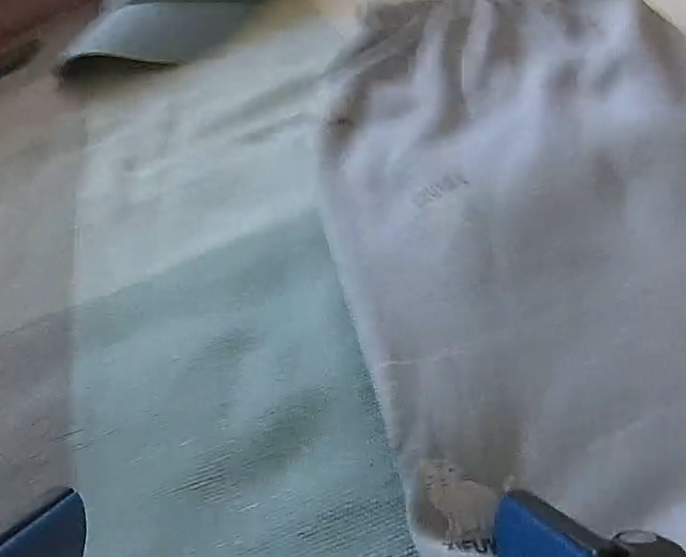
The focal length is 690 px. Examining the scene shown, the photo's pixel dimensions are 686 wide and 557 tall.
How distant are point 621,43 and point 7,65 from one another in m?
0.558

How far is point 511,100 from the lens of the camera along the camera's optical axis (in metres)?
0.264

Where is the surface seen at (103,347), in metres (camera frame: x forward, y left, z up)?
(0.240, 0.087, -0.024)

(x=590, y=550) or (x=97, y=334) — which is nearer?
(x=590, y=550)

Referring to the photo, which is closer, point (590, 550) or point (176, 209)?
point (590, 550)

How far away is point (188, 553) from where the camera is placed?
16.6cm

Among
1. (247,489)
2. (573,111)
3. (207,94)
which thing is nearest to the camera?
(247,489)

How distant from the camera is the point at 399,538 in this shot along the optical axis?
0.157 metres

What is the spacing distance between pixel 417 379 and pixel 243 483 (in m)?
0.055

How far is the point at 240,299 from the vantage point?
0.792 feet

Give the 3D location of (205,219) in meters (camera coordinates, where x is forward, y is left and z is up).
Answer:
(0.288, 0.058, 0.025)

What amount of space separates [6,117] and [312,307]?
39.0 cm

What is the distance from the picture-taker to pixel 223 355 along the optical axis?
0.221 m

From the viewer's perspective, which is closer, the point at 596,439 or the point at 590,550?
the point at 590,550

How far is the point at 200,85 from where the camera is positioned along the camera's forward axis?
1.359 feet

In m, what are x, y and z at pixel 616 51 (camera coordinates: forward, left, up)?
(0.266, -0.116, 0.098)

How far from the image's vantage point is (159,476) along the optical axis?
18.8 cm

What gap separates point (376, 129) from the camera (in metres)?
0.279

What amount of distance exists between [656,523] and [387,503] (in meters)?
0.067

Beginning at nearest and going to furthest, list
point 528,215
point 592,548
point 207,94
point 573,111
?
1. point 592,548
2. point 528,215
3. point 573,111
4. point 207,94

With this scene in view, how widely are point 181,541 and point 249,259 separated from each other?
117mm

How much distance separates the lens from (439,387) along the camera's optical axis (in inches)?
6.81

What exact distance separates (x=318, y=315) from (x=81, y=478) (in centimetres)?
9.2
